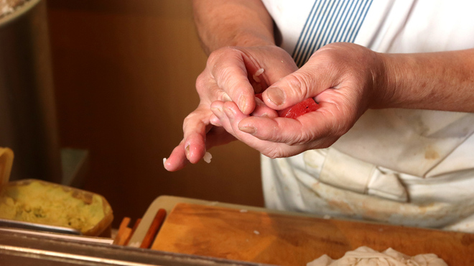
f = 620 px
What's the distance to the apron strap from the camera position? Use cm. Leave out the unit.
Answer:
66.6
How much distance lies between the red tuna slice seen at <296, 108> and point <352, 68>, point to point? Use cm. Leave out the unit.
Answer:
5.4
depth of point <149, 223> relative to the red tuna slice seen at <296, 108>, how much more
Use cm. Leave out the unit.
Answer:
19.6
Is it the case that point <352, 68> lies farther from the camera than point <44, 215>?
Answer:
no
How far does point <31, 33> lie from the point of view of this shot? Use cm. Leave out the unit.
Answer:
76.0
